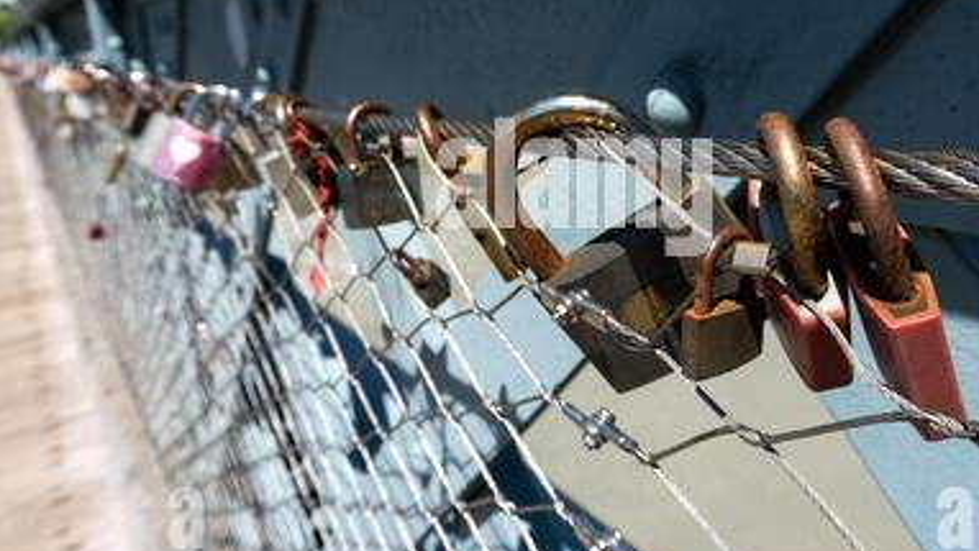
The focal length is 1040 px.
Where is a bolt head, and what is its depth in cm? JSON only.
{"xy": [675, 101], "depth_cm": 39.6}
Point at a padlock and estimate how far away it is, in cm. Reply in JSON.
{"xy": [890, 285], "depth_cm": 22.8}
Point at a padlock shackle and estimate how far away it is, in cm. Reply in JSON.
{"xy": [872, 208], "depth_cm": 21.6}
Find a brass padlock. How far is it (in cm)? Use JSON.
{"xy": [598, 262], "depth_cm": 27.8}
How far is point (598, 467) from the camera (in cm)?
80.8
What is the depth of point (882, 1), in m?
0.334
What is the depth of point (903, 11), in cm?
33.5
